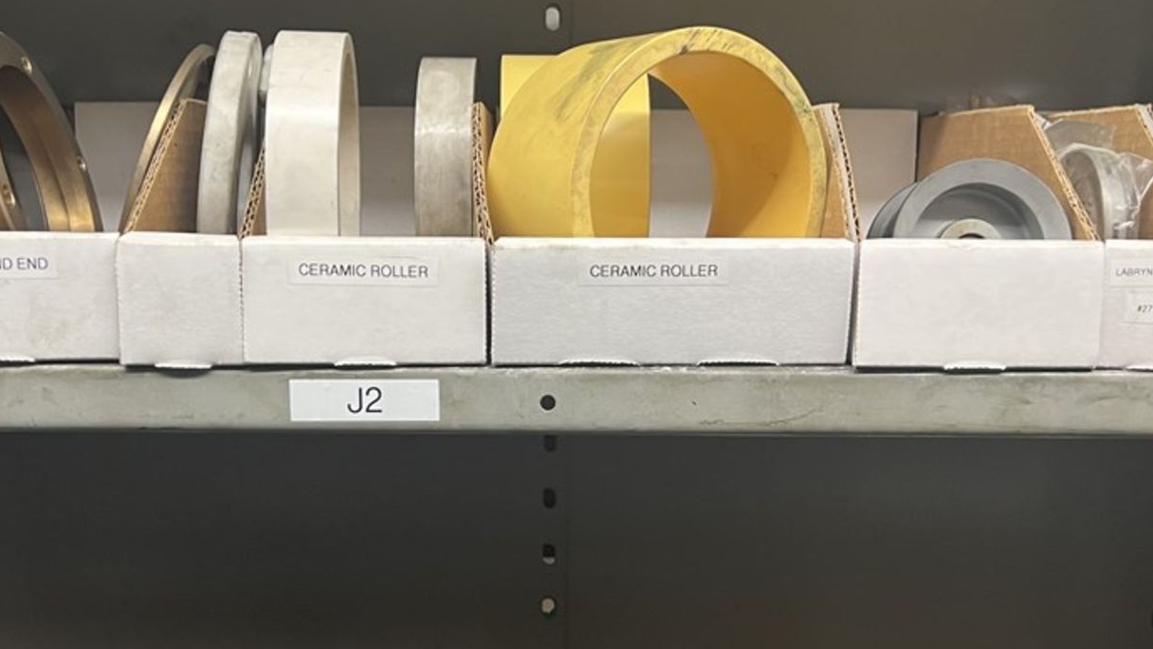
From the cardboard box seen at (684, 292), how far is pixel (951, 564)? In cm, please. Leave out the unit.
37
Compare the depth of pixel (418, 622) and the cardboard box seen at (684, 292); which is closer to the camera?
cardboard box seen at (684, 292)
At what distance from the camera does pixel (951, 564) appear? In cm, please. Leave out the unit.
85
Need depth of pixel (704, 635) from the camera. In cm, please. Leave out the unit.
86
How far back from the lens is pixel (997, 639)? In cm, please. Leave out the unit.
86
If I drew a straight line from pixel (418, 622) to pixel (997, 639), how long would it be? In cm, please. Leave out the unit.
37
